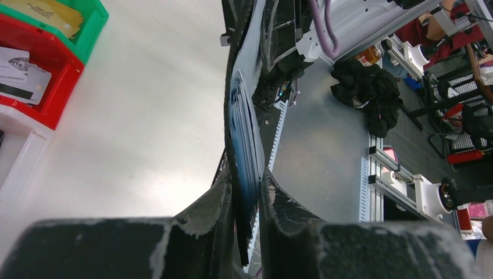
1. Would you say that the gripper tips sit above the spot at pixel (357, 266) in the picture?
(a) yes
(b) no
a
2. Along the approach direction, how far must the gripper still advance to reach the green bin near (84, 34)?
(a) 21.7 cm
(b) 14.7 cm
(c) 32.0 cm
c
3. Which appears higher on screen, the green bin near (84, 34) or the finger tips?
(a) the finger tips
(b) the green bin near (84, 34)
b
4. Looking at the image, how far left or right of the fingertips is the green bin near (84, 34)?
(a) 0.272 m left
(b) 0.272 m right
a
